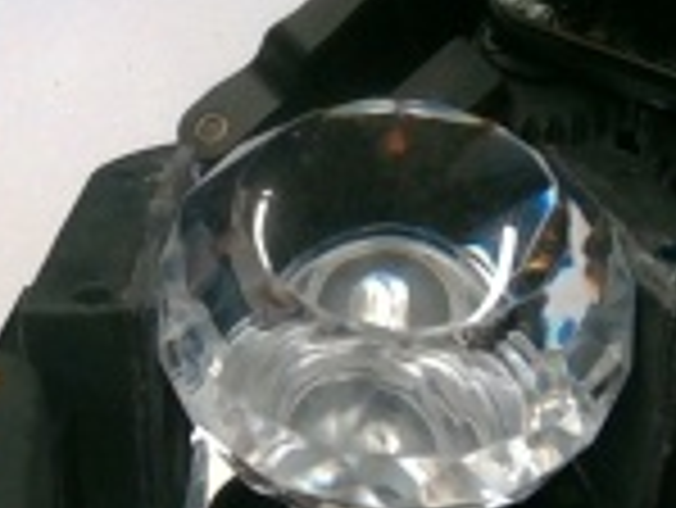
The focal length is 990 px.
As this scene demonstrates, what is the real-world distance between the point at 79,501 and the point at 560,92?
0.09 metres

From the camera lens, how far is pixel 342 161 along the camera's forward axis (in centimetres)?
9.1

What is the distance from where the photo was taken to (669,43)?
12.5 centimetres

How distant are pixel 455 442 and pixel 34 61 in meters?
0.32

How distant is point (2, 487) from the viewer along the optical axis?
6.3cm

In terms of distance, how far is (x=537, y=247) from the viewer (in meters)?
0.08

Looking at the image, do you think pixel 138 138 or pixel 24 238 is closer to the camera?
pixel 24 238

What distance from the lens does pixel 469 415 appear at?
0.242 ft

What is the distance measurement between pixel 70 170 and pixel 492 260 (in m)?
0.25

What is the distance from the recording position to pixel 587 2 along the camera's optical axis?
12.9 cm

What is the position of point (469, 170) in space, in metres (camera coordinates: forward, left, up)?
(0.089, -0.012, 0.007)

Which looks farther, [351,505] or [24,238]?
[24,238]

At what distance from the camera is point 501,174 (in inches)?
3.43

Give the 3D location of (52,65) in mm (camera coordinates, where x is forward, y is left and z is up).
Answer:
(354, 103, 67)

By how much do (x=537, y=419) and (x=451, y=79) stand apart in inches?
2.92

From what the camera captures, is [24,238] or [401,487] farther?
[24,238]

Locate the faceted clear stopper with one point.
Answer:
(396,315)

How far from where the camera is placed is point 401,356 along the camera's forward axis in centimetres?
7.4
